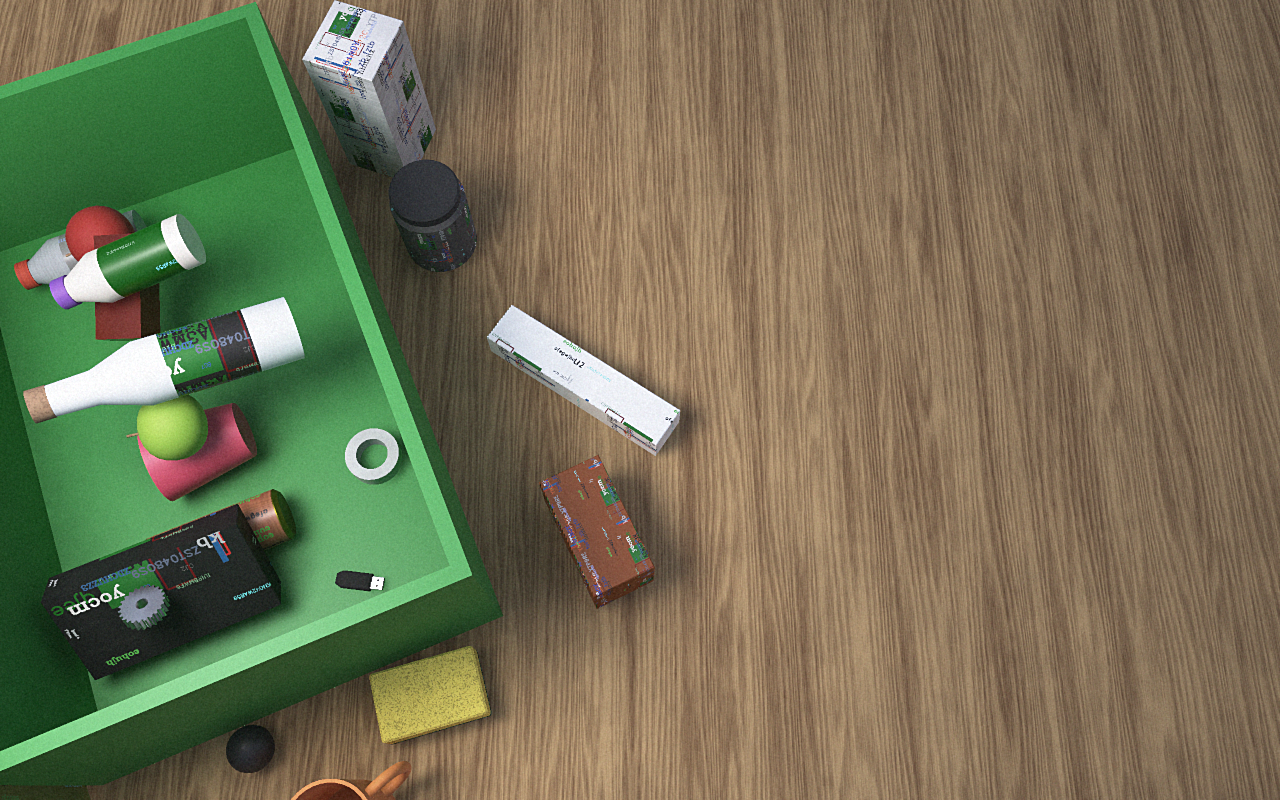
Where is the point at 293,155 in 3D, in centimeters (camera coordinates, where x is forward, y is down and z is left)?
(124.7, -27.7, 39.3)

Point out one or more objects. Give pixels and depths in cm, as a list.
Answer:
- ball (250, 749): 99.6 cm
- cup (210, 459): 106.3 cm

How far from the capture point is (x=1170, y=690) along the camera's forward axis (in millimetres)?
1058

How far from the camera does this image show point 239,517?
102.0 cm

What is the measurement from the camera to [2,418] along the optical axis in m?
1.092

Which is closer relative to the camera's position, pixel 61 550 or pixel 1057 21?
pixel 61 550

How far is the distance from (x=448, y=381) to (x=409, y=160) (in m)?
0.257

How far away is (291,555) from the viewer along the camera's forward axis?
1.094 meters

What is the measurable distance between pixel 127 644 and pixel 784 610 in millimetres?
620

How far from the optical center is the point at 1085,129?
4.156 ft

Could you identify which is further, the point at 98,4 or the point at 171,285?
the point at 98,4

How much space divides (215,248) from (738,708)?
0.743 m

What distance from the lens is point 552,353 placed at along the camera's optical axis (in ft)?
3.703

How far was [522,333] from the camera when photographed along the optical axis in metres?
1.136

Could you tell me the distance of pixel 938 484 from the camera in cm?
112.5

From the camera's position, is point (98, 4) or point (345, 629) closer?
point (345, 629)

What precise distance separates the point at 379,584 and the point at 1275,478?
36.05 inches

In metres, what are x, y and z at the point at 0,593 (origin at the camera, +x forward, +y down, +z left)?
(0.950, 0.167, 0.553)
